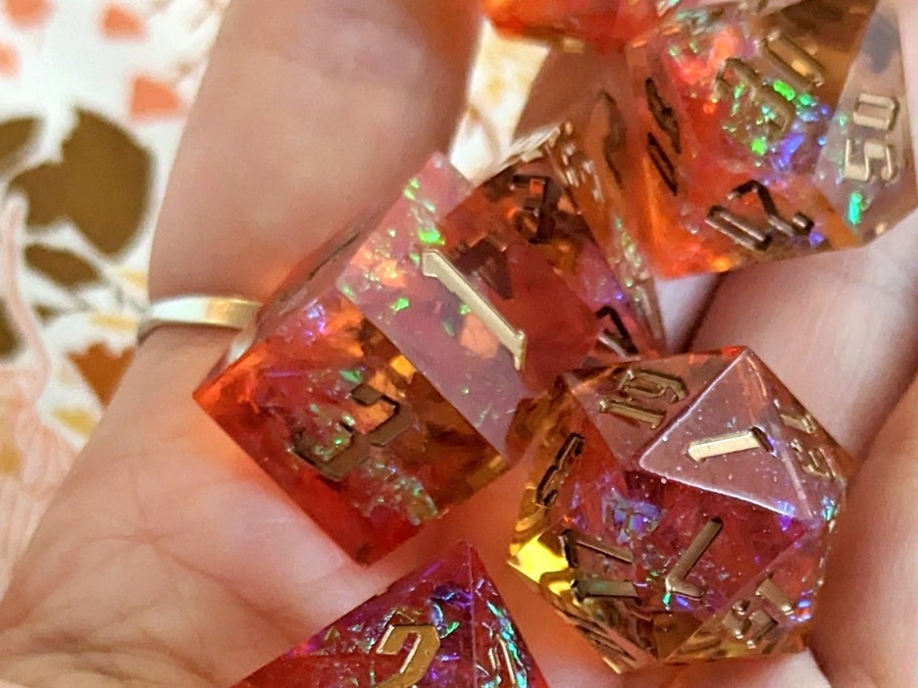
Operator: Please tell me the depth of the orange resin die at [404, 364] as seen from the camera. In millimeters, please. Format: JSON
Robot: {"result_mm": 179}
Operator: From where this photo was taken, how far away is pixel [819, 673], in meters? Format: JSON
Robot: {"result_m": 0.180}
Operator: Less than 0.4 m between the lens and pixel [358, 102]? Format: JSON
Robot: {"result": true}
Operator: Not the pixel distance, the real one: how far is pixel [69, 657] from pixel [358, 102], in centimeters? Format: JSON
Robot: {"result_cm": 4.4}
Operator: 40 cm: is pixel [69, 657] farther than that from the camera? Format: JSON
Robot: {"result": false}
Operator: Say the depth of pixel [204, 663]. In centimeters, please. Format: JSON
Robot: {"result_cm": 17.7}
